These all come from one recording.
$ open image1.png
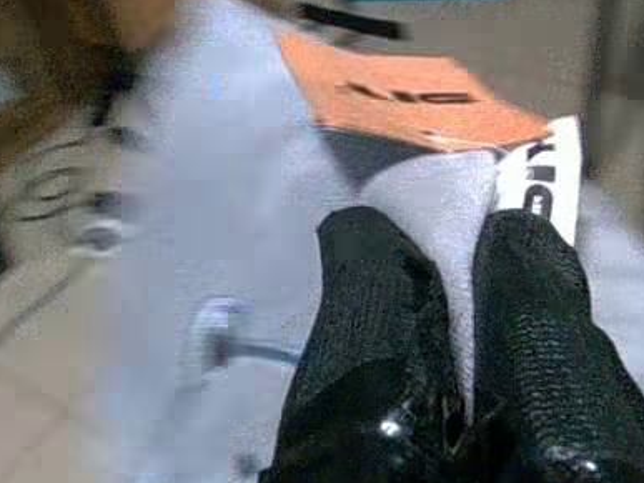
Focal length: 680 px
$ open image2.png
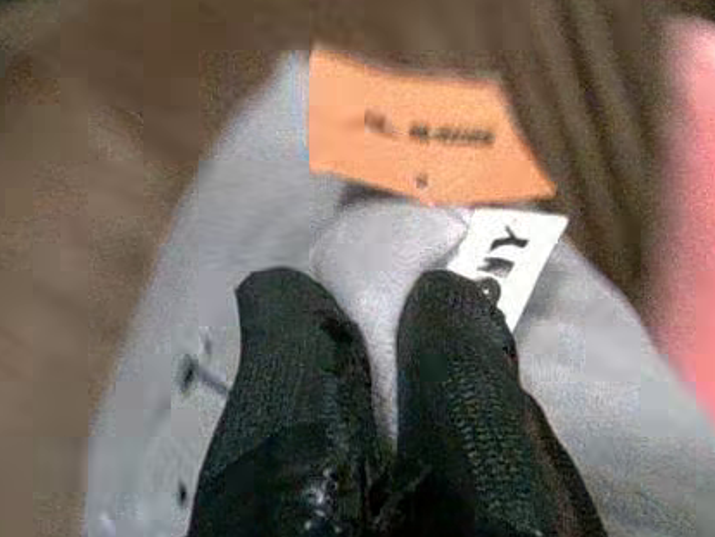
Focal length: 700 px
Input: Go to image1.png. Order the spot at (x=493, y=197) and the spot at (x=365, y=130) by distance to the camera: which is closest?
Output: The spot at (x=493, y=197)
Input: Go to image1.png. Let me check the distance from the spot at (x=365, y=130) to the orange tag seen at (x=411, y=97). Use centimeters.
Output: 2.1 centimeters
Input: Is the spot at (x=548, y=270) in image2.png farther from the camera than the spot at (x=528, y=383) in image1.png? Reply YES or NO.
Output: YES
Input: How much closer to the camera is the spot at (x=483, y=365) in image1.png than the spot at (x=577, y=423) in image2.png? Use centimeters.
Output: 4.1 centimeters
